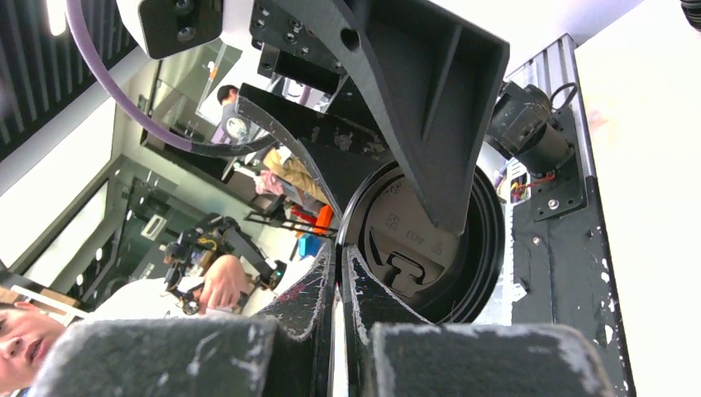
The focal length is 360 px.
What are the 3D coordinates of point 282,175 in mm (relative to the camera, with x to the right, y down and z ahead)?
(-584, -215, 3056)

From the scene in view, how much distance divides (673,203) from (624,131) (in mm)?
132

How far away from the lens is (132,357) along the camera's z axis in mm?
31

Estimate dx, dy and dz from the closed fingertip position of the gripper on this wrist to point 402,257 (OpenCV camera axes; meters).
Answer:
(0.029, 0.006, 0.021)

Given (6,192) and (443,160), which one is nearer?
(443,160)

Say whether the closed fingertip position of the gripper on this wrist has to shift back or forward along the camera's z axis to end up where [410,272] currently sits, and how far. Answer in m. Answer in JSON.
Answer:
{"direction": "forward", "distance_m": 0.024}

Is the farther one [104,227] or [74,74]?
[104,227]

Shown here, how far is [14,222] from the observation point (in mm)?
3585

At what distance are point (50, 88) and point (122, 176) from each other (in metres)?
1.632

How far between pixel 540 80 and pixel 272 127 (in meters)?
0.632

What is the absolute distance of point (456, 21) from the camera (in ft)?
0.448

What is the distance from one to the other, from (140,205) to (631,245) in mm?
5424

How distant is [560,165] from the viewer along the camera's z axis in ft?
1.632

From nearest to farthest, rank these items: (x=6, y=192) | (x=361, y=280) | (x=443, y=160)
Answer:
(x=361, y=280), (x=443, y=160), (x=6, y=192)

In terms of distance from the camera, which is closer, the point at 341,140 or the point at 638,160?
the point at 341,140

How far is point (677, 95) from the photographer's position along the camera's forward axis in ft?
1.375

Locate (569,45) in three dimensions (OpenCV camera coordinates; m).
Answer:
(0.398, -0.284, 0.644)

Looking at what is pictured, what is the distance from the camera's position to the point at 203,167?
4.720 m

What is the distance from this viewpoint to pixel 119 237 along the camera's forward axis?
4.673 meters

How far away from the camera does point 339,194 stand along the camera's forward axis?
194mm

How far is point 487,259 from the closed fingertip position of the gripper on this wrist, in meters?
0.074

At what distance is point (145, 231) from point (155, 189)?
1.903 feet

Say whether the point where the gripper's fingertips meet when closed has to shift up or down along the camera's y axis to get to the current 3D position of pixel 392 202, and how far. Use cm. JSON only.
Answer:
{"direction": "up", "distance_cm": 2.0}

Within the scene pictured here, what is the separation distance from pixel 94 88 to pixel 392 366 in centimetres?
467.6

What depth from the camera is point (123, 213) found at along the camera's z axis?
4.753 metres

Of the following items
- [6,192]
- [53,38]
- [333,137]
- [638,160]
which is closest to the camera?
[333,137]

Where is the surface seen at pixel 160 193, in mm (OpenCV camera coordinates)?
(-2582, -95, 4832)
